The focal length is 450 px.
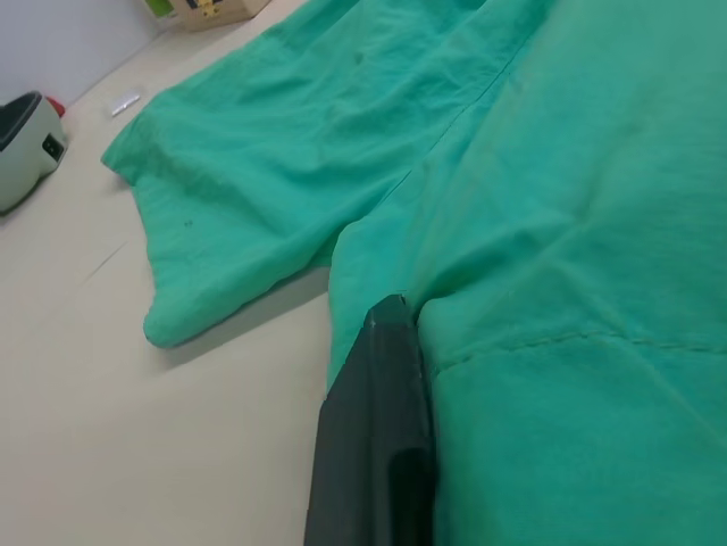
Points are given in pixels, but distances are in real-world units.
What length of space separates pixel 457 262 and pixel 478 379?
28 millimetres

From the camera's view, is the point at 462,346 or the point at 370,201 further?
the point at 370,201

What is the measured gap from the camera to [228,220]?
21.6cm

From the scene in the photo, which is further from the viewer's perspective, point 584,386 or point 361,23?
point 361,23

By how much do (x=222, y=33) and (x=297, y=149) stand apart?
39.8cm

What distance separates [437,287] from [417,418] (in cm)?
2.9

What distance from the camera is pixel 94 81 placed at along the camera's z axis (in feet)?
1.988

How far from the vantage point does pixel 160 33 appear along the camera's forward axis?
63.6 cm

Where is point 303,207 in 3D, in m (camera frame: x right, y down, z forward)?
(-0.025, -0.028, 0.192)

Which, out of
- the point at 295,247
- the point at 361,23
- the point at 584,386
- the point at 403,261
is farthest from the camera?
the point at 361,23

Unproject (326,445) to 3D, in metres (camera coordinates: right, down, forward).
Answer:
(-0.005, 0.027, 0.070)

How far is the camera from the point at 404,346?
0.224ft

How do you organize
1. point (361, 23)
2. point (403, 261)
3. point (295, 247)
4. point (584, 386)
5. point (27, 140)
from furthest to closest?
1. point (27, 140)
2. point (361, 23)
3. point (295, 247)
4. point (403, 261)
5. point (584, 386)

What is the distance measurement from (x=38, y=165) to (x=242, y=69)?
23.9cm

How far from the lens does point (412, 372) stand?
0.066 meters

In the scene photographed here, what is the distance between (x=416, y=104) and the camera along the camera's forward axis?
0.670ft

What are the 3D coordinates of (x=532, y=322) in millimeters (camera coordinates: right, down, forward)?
(26, 8, 68)

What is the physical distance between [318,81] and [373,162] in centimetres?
11.5

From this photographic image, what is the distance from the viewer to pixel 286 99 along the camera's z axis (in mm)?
281

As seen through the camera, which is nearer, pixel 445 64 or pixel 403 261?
pixel 403 261

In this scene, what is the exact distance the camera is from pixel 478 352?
66 millimetres

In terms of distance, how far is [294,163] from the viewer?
215 mm

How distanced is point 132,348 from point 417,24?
8.94 inches
